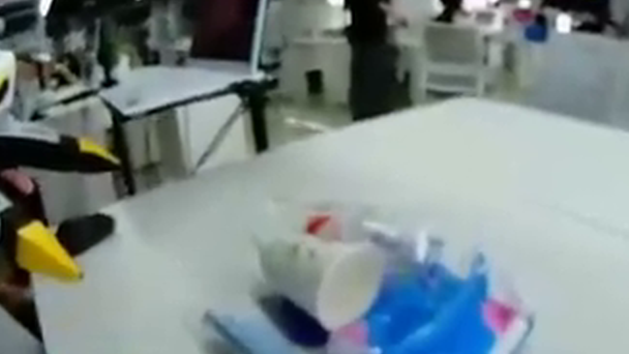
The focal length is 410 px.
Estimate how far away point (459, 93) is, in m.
2.868
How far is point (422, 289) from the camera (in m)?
0.327
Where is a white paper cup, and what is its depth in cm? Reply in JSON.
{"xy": [333, 279], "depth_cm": 28.9}
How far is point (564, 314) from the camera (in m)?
0.329
